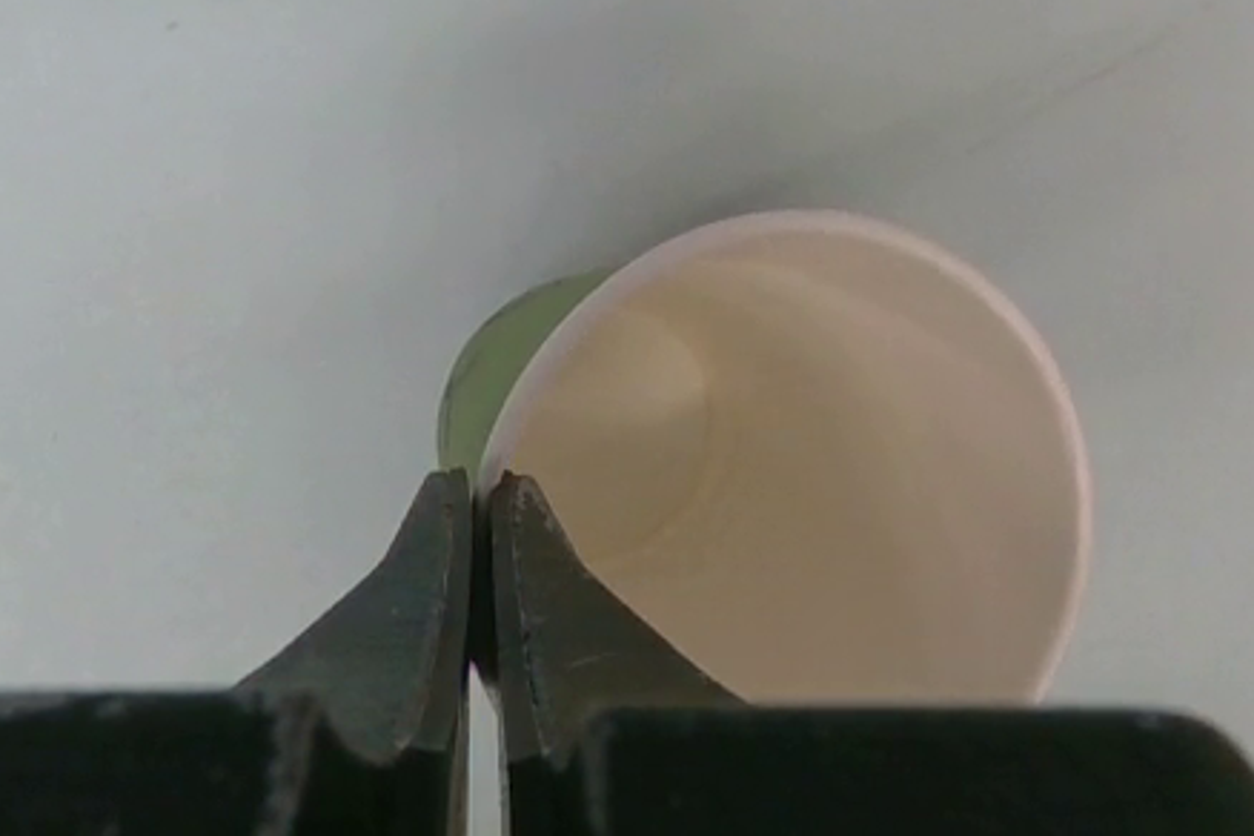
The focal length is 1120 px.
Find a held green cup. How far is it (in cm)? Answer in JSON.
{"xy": [797, 430], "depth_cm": 20.9}
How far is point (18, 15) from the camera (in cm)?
24.5
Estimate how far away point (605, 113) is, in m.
0.263
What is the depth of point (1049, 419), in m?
0.151
